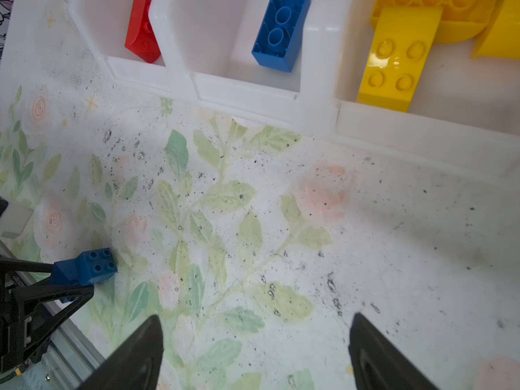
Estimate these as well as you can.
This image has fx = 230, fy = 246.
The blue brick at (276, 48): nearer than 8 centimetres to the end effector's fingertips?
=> no
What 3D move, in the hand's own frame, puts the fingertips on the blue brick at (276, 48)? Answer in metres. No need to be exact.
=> 0.02 metres to the right, 0.10 metres up, 0.16 metres forward
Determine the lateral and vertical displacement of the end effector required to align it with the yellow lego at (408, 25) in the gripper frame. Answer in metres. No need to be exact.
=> 0.09 metres to the right, 0.11 metres up
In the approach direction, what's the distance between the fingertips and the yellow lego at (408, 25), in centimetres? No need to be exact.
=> approximately 10 centimetres
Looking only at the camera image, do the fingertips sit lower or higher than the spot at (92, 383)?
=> higher
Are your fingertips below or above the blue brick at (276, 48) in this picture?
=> below
